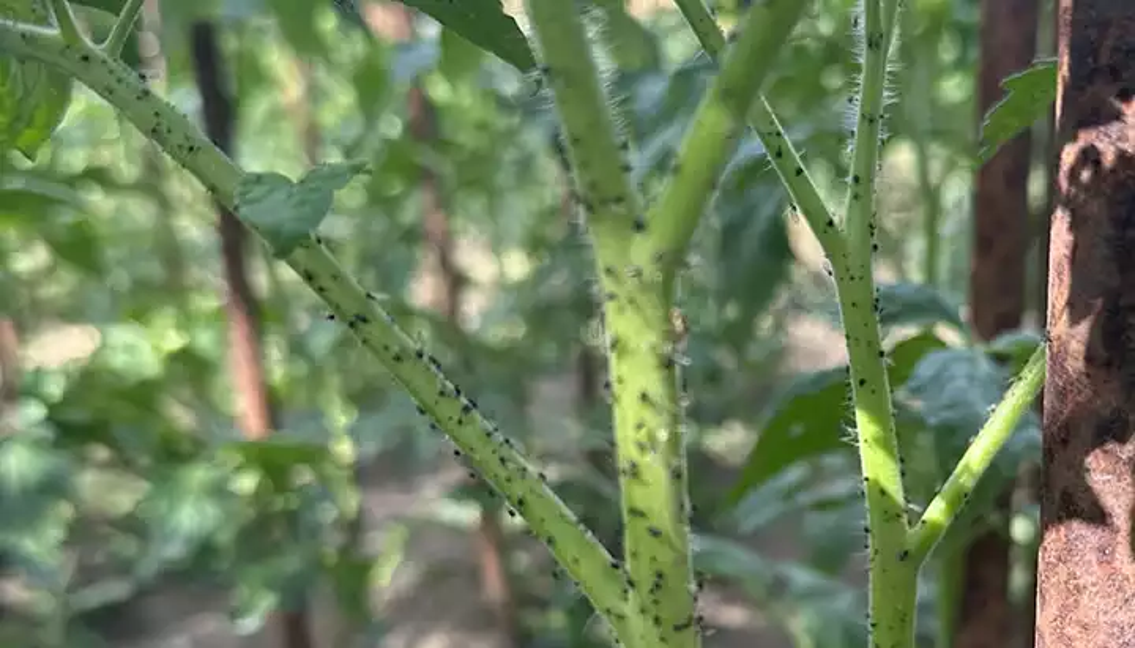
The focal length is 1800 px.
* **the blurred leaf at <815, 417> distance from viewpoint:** 463 millimetres
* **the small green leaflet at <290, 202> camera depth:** 289 millimetres
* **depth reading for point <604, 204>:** 281 millimetres
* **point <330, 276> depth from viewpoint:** 306 millimetres
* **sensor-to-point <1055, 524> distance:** 302 millimetres
